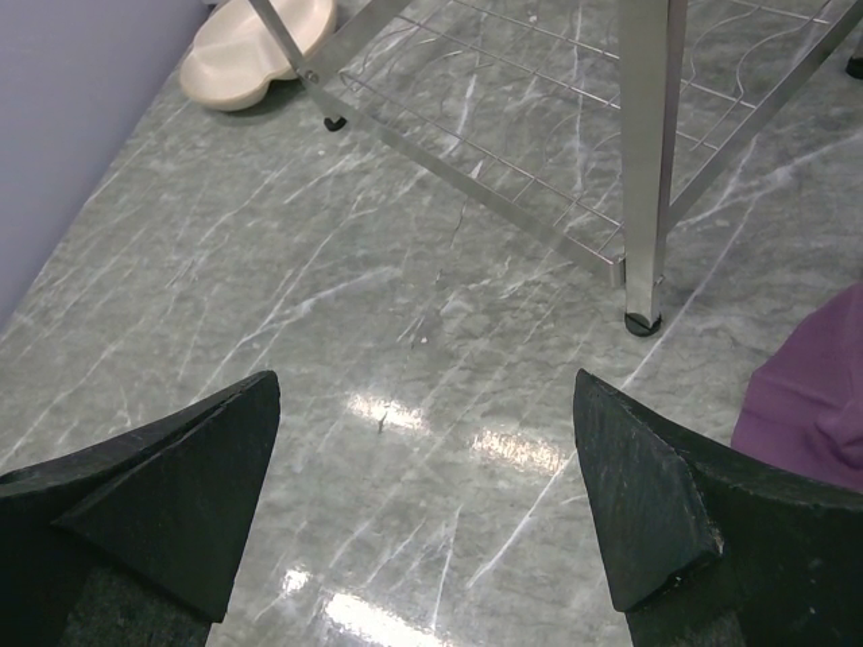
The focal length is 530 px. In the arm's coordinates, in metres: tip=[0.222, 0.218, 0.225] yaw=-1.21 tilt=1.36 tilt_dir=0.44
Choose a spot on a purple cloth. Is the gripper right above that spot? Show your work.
Purple cloth: pixel (801, 417)
Where the gripper would land: (556, 500)
Error right in the picture: about 0.142 m
Error up in the picture: about 0.036 m
Picture right, in the arm's axes = (cos(yaw), sin(yaw)) = (cos(-1.21), sin(-1.21)) = (0.353, -0.936)
Picture up, in the arm's axes = (-sin(yaw), cos(yaw)) = (0.936, 0.353)
Move = error right * picture right + error up * picture up = 0.142 * (0.353, -0.936) + 0.036 * (0.936, 0.353) = (0.084, -0.120) m
Goal = tip + move = (0.222, 0.218) + (0.084, -0.120) = (0.306, 0.098) m
Distance to move = sqrt(0.084^2 + (-0.120)^2) = 0.146 m
Lined up (within 0.02 m)? 0.146 >= 0.02, so no
